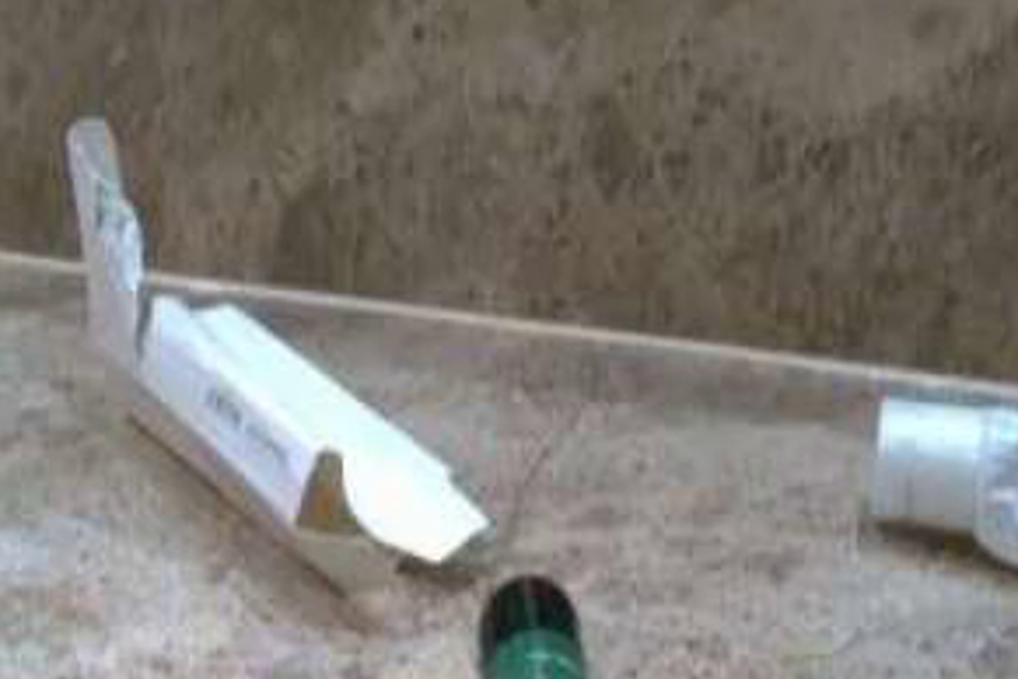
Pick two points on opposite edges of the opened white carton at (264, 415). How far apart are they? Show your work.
Physical span: about 14.4 cm
Edges: (78, 229), (410, 561)
Span in pixels = sqrt((410 - 78)^2 + (561 - 229)^2) = 470 px
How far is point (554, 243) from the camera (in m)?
0.442
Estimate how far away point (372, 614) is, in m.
0.299
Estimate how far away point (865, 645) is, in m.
0.290
